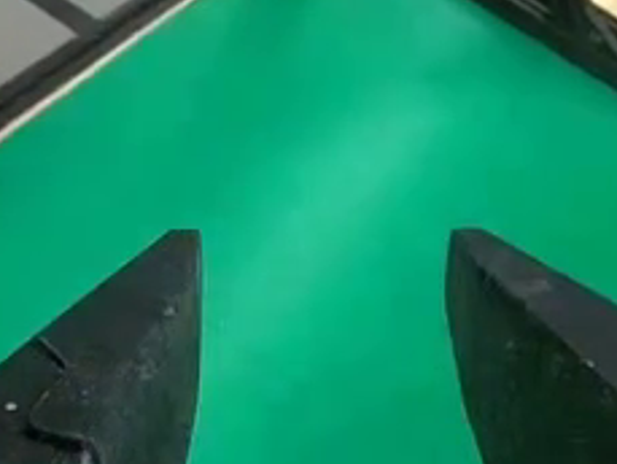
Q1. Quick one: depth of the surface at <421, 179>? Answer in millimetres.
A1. about 523mm

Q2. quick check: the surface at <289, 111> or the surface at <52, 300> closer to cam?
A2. the surface at <52, 300>

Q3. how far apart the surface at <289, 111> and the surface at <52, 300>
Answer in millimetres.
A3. about 197mm

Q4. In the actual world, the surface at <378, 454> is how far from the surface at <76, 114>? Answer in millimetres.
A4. about 224mm

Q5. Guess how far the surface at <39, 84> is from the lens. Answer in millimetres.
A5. about 458mm

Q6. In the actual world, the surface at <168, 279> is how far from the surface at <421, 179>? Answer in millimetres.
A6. about 442mm

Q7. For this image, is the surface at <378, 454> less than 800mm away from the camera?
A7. yes

